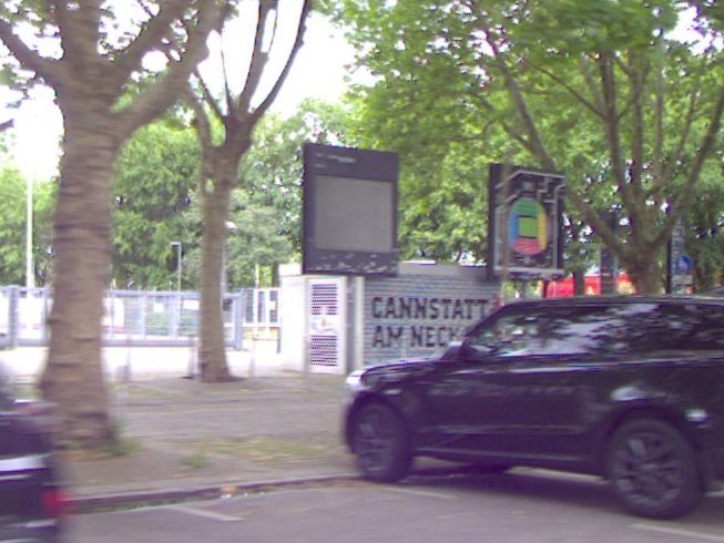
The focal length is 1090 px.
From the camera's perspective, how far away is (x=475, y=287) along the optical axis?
29406 mm

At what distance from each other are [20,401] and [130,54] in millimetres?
6888

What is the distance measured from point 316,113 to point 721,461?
56449 millimetres

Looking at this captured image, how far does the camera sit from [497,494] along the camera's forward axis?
392 inches

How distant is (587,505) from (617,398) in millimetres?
898

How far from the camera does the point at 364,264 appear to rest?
26.0 m

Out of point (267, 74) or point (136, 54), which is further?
point (267, 74)

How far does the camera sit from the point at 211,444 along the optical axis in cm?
1222

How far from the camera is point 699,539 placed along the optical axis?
8.33 metres

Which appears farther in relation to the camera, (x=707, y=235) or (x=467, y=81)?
(x=707, y=235)

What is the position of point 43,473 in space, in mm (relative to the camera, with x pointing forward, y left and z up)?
(5325, 1596, -987)

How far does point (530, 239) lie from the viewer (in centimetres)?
2985

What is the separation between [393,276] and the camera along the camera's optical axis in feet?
89.8

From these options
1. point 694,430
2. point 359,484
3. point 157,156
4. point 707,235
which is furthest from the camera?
point 707,235

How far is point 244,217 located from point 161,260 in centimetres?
870

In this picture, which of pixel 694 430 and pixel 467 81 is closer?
pixel 694 430

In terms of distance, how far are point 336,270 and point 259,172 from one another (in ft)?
127

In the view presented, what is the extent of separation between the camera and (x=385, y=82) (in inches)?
1249

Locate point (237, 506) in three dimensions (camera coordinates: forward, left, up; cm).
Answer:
(900, 102, -187)

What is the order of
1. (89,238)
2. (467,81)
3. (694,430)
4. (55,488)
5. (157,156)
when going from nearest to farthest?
1. (55,488)
2. (694,430)
3. (89,238)
4. (467,81)
5. (157,156)

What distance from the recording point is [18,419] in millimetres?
5068

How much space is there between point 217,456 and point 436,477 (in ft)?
7.27

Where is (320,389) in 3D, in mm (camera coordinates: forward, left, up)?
(19971, 761, -2038)
